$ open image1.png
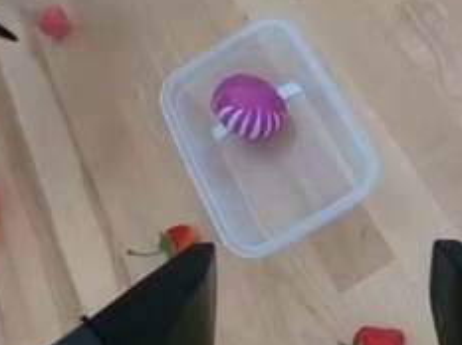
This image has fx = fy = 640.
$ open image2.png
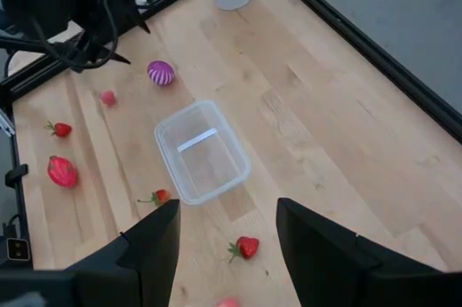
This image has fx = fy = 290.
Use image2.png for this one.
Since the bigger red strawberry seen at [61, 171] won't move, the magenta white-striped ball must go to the left in the image to meet it.
